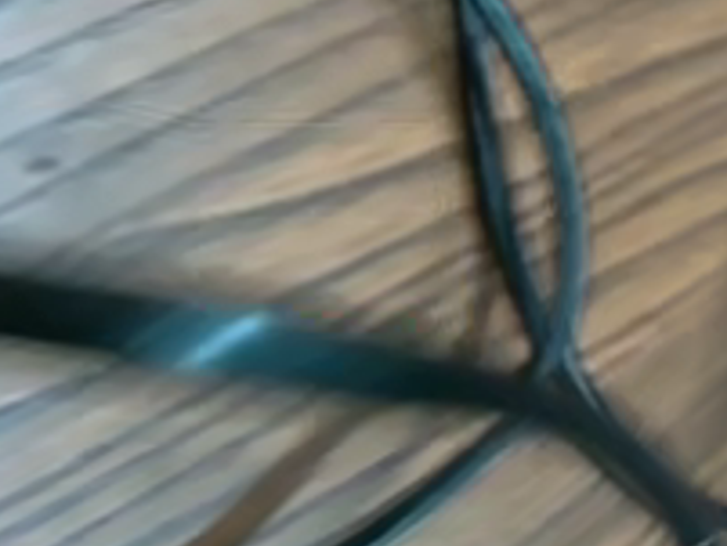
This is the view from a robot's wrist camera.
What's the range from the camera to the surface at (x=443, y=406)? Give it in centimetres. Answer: About 18.3 cm.
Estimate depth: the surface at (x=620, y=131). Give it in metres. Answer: About 0.197 m.
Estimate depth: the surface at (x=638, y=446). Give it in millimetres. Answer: About 206 mm.
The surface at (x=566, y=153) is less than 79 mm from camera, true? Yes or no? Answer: No.
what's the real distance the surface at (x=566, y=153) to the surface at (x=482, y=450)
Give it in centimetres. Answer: About 4.9 cm.
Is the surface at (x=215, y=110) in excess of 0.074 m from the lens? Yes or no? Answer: Yes.
